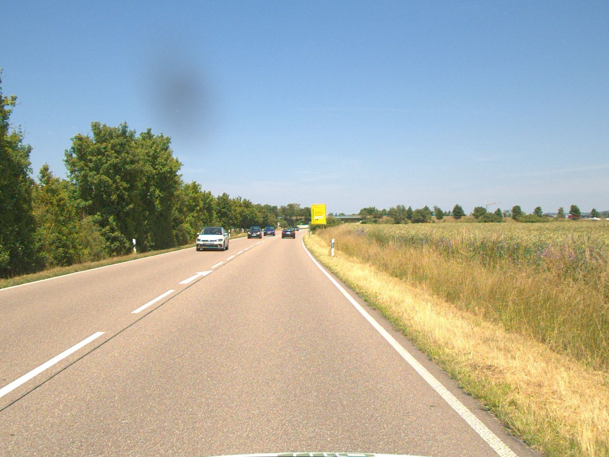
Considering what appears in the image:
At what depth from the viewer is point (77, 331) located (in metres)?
8.91

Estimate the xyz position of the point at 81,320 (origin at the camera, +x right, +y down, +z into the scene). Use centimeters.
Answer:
(-357, 141, 979)

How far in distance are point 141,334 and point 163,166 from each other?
30.6 meters

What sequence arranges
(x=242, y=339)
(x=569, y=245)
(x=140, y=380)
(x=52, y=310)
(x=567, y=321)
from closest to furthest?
(x=140, y=380) < (x=242, y=339) < (x=567, y=321) < (x=52, y=310) < (x=569, y=245)

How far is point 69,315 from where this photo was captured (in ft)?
34.2

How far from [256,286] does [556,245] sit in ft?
25.3

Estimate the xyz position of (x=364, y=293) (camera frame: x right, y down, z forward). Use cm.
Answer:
(135, 141, 1407)

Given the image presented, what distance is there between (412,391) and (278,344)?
2.50 metres

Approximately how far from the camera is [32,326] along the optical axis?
30.4ft

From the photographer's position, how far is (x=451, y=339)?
323 inches

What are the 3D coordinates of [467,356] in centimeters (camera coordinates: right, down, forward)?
(187, 139, 709)

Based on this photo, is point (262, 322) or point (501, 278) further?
point (501, 278)

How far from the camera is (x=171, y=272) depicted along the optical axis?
20267mm

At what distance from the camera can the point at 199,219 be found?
2412 inches

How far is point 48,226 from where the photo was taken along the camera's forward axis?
21.3m

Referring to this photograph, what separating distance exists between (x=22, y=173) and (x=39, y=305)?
1067 cm

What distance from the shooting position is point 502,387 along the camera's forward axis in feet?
19.0

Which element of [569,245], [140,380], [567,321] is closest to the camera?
[140,380]

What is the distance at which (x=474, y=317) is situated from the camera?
38.9 ft

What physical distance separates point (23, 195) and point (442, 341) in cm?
1636

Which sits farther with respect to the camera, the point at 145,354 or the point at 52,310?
the point at 52,310

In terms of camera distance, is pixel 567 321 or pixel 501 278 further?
pixel 501 278

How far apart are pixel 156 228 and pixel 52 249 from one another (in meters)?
16.4
